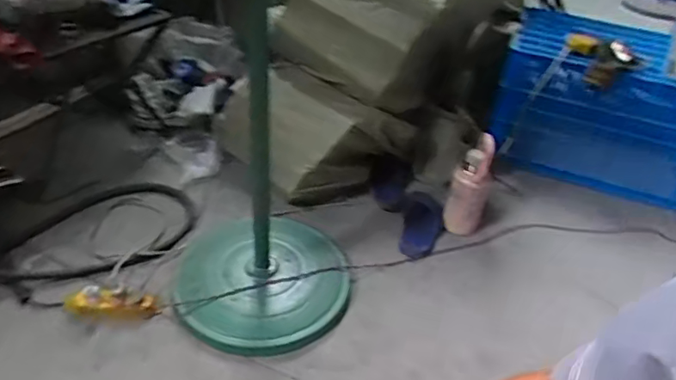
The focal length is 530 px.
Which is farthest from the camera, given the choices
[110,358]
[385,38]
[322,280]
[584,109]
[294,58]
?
[584,109]

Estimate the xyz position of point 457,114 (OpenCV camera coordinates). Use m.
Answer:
(0.388, -0.244, 1.721)

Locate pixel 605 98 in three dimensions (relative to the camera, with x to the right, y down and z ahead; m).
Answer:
(0.849, -0.291, 1.691)

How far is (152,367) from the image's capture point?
1.08m

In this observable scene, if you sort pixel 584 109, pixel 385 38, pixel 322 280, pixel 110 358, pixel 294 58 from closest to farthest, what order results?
pixel 110 358 → pixel 322 280 → pixel 385 38 → pixel 294 58 → pixel 584 109

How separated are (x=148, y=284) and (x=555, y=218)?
122.9 cm

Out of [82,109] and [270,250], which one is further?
[82,109]

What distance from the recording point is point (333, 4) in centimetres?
142.4

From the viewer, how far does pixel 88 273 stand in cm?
128.0

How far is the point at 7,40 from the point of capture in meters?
1.20

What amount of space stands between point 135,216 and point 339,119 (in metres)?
0.62

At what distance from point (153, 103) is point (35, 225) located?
58.8 centimetres

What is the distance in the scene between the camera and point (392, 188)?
5.367 feet

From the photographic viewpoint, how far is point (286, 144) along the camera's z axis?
140.3 cm

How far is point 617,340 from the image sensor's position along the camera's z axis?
294mm

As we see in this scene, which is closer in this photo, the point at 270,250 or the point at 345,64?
the point at 270,250

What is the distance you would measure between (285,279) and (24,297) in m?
0.58

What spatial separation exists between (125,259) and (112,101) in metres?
0.78

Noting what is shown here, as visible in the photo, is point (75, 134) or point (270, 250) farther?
point (75, 134)

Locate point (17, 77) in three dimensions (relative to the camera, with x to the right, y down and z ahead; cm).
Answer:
(-73.7, -25.8, 122.2)

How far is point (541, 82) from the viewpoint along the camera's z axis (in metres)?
1.73

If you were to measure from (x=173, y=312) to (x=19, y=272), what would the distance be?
1.302 feet

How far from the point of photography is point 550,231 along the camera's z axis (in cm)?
163.3
